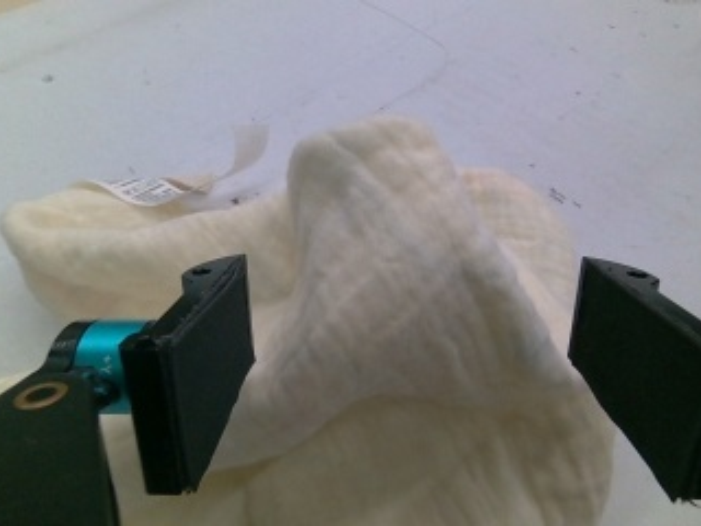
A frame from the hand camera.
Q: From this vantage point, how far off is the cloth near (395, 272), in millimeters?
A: Depth: 91 mm.
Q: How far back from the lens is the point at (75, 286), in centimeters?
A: Close to 15.2 cm.
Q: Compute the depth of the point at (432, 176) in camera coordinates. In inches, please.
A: About 3.8 in from the camera.
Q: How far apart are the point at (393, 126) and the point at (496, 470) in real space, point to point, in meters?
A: Straight line: 0.086 m.
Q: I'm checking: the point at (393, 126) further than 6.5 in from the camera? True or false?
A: false
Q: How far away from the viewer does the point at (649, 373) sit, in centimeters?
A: The point at (649, 373) sits about 7.6 cm away.
